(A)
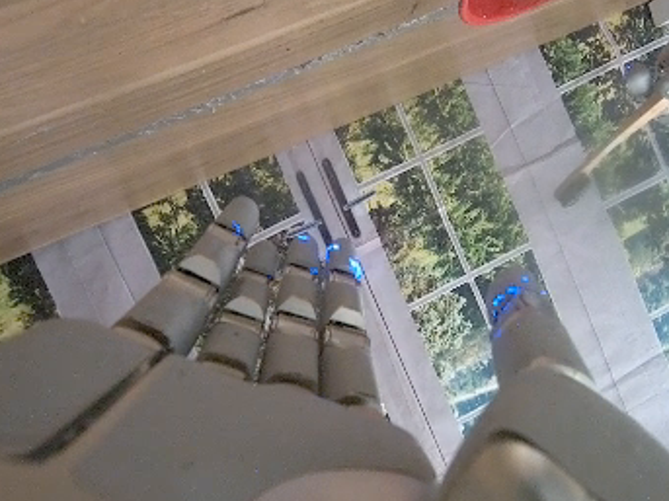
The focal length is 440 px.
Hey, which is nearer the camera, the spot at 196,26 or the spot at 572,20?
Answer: spot at 196,26
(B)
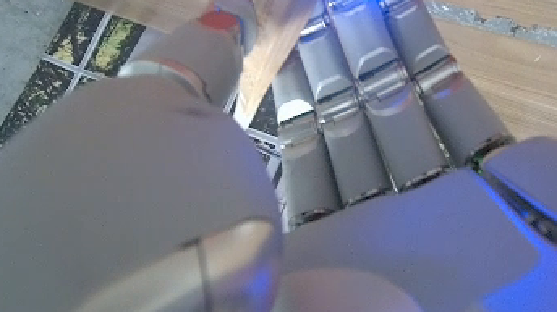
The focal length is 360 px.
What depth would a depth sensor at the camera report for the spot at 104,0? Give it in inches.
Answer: 29.2
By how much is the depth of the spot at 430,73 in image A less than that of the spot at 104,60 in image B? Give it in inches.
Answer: 7.4
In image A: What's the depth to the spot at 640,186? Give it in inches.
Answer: 29.1
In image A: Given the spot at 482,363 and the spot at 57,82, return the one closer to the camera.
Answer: spot at 57,82
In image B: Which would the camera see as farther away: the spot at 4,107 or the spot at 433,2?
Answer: spot at 4,107
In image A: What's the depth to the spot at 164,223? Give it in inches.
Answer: 27.1
